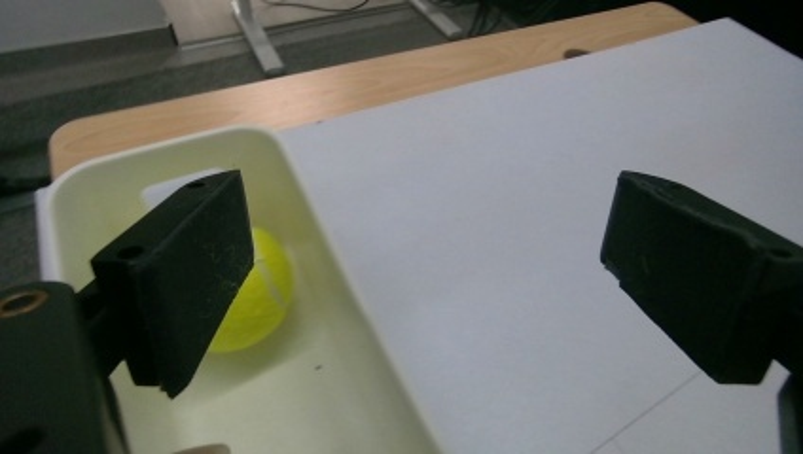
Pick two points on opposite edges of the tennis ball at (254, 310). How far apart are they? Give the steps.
True size ≈ 5.3 cm
Edge pixels: (240, 349), (279, 244)
Size in the image = √((279 - 240)² + (349 - 244)²) = 112 px
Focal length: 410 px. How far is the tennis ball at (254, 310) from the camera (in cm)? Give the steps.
Depth = focal length · true size / size in the image = 410 · 5.3 / 112 = 19.4 cm
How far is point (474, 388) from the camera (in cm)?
22.9
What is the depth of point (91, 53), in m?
1.463
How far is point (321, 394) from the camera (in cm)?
21.9
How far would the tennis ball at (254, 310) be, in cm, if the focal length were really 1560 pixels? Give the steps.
Depth = focal length · true size / size in the image = 1560 · 5.3 / 112 = 73.8 cm
